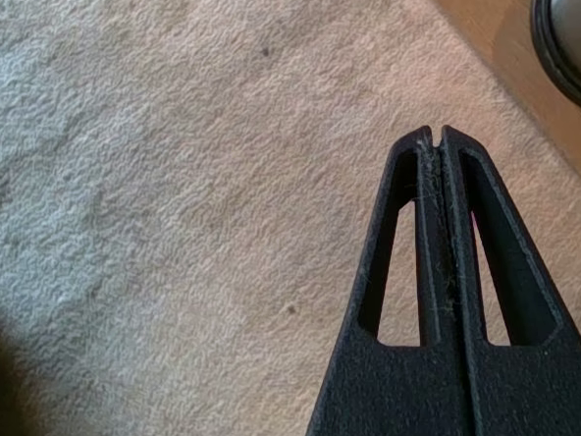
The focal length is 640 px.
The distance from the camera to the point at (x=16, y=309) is 721 millimetres.
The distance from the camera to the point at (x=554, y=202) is 672 millimetres.
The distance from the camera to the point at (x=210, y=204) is 711 millimetres.
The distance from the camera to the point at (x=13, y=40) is 763 millimetres.
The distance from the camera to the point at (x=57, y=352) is 709 millimetres.
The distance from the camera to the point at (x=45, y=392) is 706 millimetres.
